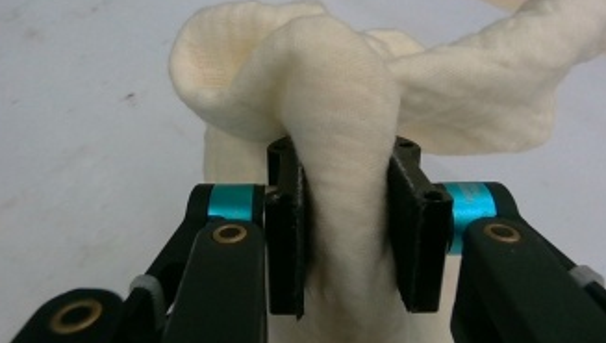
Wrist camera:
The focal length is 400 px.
Which of the point at (529, 58) and the point at (162, 180) is the camera farther from?
(A) the point at (162, 180) (B) the point at (529, 58)
Answer: (A) the point at (162, 180)
how far away is the point at (56, 271) from the cream cloth at (341, 108)
(A) 0.445 metres (B) 0.936 metres (C) 1.969 metres (D) 0.212 metres
Answer: (D) 0.212 metres
Which lies at the greater depth: the cream cloth at (341, 108) or the point at (110, 304)?
(A) the cream cloth at (341, 108) (B) the point at (110, 304)
Answer: (A) the cream cloth at (341, 108)
Checking: how far is the point at (12, 293) from my camera right now?
(A) 0.349 metres (B) 0.220 metres (C) 0.139 metres
Answer: (B) 0.220 metres
The point at (475, 149) — depth?
(A) 0.162 metres (B) 0.089 metres
Answer: (A) 0.162 metres
The point at (56, 271) is how far from the camera?
(A) 0.156 metres (B) 0.225 metres (C) 0.469 metres (D) 0.324 metres
Answer: (B) 0.225 metres
Please determine how far apart the point at (475, 149) and the point at (529, 58) are.
(A) 0.113 metres (B) 0.054 metres
Answer: (B) 0.054 metres
